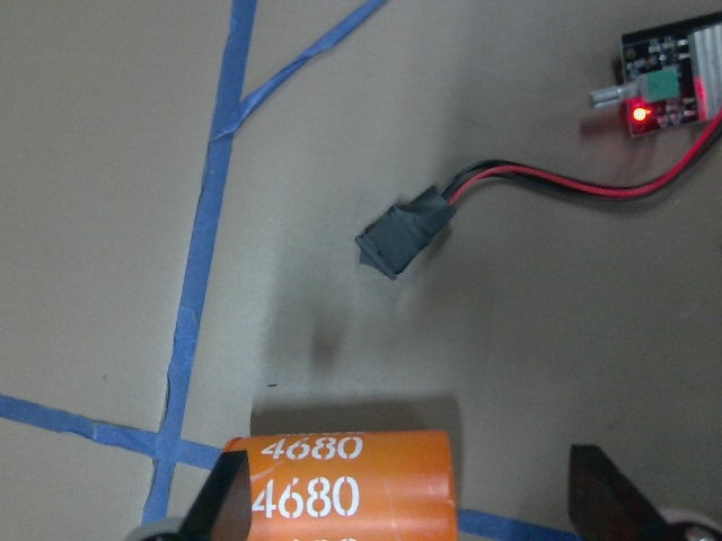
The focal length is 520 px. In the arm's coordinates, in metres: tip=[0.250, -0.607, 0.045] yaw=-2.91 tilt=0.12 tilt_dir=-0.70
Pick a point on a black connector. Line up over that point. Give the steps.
Black connector: pixel (395, 239)
Spot straight below the gripper: (404, 439)
Offset right in the picture ≈ -0.002 m
Offset up in the picture ≈ 0.069 m
Picture right, in the arm's axes = (cos(yaw), sin(yaw)) = (cos(-2.91), sin(-2.91)) = (-0.973, -0.230)
Picture up, in the arm's axes = (-sin(yaw), cos(yaw)) = (0.230, -0.973)
Move = offset right × picture right + offset up × picture up = -0.002 × (-0.973, -0.230) + 0.069 × (0.230, -0.973) = (0.018, -0.067) m
New position = tip + move = (0.250, -0.607) + (0.018, -0.067) = (0.268, -0.674) m
Length of the move = √(0.018² + (-0.067)²) = 0.069 m
Already lined up (within 0.02 m)? 0.069 ≥ 0.02, so no
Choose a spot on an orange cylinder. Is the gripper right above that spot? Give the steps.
Orange cylinder: pixel (340, 485)
Spot straight below the gripper: (404, 439)
Offset right in the picture ≈ -0.021 m
Offset up in the picture ≈ -0.011 m
Picture right, in the arm's axes = (cos(yaw), sin(yaw)) = (cos(-2.91), sin(-2.91)) = (-0.973, -0.230)
Picture up, in the arm's axes = (-sin(yaw), cos(yaw)) = (0.230, -0.973)
Move = offset right × picture right + offset up × picture up = -0.021 × (-0.973, -0.230) + (-0.011) × (0.230, -0.973) = (0.018, 0.016) m
New position = tip + move = (0.250, -0.607) + (0.018, 0.016) = (0.268, -0.591) m
Length of the move = √(0.018² + 0.016²) = 0.024 m
Lined up (within 0.02 m)? 0.024 ≥ 0.02, so no
